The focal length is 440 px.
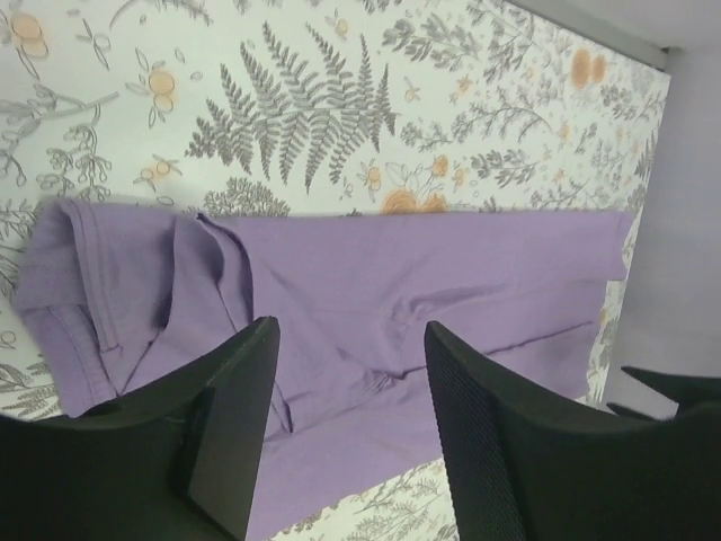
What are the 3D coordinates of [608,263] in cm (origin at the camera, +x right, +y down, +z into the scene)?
(34.2, -1.5, 58.3)

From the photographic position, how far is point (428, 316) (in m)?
0.39

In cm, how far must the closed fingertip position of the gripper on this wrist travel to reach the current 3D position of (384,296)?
20.5

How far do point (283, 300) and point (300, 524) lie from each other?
0.664 ft

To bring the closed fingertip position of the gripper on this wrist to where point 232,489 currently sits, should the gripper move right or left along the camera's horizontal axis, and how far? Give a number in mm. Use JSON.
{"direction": "left", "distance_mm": 26}

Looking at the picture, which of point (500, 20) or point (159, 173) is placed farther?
point (500, 20)

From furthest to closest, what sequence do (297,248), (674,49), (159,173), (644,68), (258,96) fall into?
(674,49), (644,68), (297,248), (258,96), (159,173)

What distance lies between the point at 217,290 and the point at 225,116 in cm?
10.1

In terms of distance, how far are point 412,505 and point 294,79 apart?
0.42 meters

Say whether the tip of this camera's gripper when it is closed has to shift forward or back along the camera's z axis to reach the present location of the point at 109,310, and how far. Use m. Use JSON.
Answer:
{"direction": "forward", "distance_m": 0.076}

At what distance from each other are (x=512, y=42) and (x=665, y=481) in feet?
1.42

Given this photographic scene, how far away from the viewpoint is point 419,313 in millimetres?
379

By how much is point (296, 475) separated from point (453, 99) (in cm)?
32.7

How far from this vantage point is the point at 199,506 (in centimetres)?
7.8

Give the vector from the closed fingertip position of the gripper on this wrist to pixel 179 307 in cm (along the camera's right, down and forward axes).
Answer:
(-9.7, 0.1, 10.2)

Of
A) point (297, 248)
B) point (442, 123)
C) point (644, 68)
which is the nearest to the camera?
point (297, 248)

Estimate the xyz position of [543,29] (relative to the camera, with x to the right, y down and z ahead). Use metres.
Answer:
(0.181, -0.231, 0.413)

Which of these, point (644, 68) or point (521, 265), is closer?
point (521, 265)

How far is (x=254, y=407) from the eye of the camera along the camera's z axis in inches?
4.65

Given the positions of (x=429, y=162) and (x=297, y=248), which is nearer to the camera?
(x=297, y=248)

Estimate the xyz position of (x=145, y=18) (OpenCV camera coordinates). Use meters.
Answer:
(-0.102, -0.127, 0.217)

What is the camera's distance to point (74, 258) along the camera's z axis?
0.700 ft

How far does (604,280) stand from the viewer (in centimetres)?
61.7

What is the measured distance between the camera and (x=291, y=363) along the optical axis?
1.023 feet

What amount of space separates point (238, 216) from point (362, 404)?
19.1 cm

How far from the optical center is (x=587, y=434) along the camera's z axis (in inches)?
1.80

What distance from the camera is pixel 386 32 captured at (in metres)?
0.31
